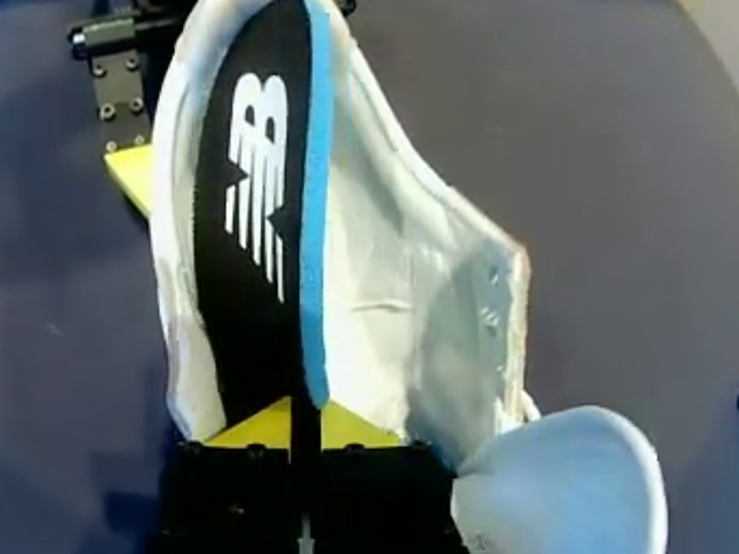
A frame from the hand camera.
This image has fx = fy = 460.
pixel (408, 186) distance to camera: 6 inches.
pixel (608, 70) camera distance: 13 inches.
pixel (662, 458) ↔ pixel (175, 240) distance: 13 inches.
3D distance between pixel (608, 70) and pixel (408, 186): 12 inches.
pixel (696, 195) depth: 13 inches.
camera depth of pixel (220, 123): 4 inches.
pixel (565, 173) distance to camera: 11 inches.
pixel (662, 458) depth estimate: 10 inches.
